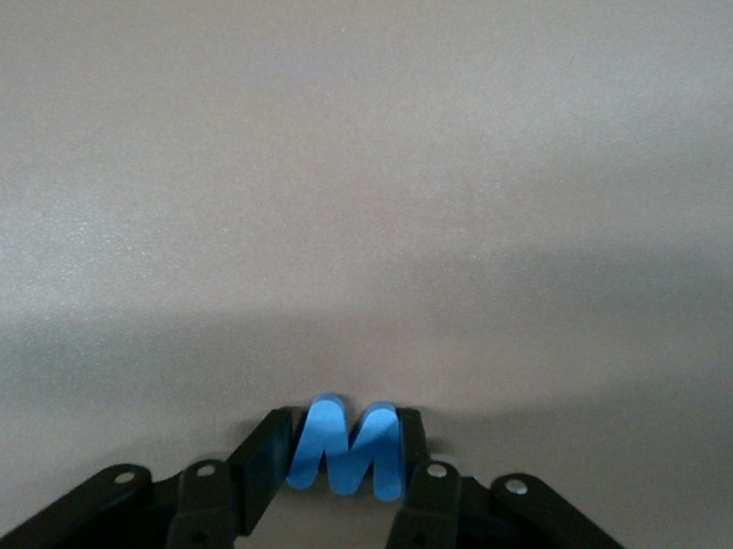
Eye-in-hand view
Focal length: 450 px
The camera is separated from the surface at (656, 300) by 16.1 cm.
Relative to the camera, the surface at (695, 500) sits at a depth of 16.3 cm.
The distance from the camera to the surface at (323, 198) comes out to 15.5 cm.
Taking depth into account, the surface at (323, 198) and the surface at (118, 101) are 7.8 cm apart.
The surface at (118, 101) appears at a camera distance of 15.1 cm.
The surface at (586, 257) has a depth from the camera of 16.0 cm.
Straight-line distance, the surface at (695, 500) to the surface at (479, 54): 18.2 cm.
